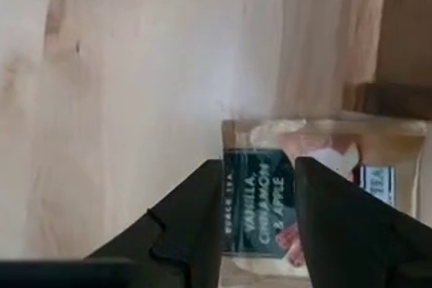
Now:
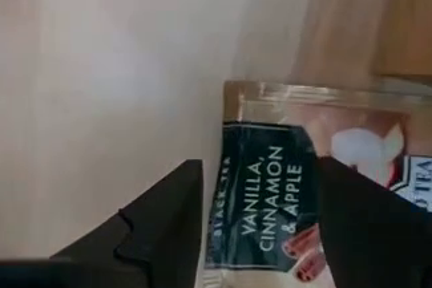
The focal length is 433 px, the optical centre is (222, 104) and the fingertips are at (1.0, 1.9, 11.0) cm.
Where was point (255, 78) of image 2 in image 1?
[245, 116]
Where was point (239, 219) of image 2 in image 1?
[243, 219]
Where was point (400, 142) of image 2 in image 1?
[356, 156]
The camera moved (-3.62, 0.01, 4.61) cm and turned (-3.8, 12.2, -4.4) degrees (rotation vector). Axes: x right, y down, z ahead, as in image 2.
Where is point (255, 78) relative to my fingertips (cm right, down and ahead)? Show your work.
Same point in image 1: (245, 116)
Lens distortion: small
Corrected for the turn = (245, 116) rotated by (3.8, -12.2, 4.4) degrees = (152, 85)
Parallax in x = 152 − 255 = -103 px
Pixels from centre = 152 − 222 = -70 px
Depth = (focal length × move right − pixels from centre × move ahead) ÷ parallax = (433 × (-3.62) − (-70) × 4.61) ÷ (-103) = (-1567.46 − (-322.7)) ÷ (-103) = -1244.76 ÷ (-103) = 12.1 cm
Right of the camera = (x − centre x) × depth ÷ focal length = (255 − 222) × 12.1 ÷ 433 = 0.9 cm
Down from the camera = (y − centre y) × depth ÷ focal length = (78 − 104) × 12.1 ÷ 433 = -0.7 cm
From the fingertips = (right, down, depth) − fingertips = (0.9, -0.7, 12.1) − (1.0, 1.9, 11.0) = (-0.1, -2.6, 1.1) cm
Would closing now pinch that exact spot? no
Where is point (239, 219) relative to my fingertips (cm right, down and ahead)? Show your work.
Same point in image 1: (243, 219)
Lens distortion: small
Corrected for the turn = (243, 219) rotated by (3.8, -12.2, 4.4) degrees = (143, 188)
Parallax in x = 143 − 239 = -96 px
Pixels from centre = 143 − 222 = -79 px
Depth = (focal length × move right − pixels from centre × move ahead) ÷ parallax = (433 × (-3.62) − (-79) × 4.61) ÷ (-96) = (-1567.46 − (-364.19)) ÷ (-96) = -1203.27 ÷ (-96) = 12.5 cm
Right of the camera = (x − centre x) × depth ÷ focal length = (239 − 222) × 12.5 ÷ 433 = 0.5 cm
Down from the camera = (y − centre y) × depth ÷ focal length = (219 − 104) × 12.5 ÷ 433 = 3.3 cm
From the fingertips = (right, down, depth) − fingertips = (0.5, 3.3, 12.5) − (1.0, 1.9, 11.0) = (-0.5, 1.4, 1.5) cm
Would closing now pinch that exact spot? no
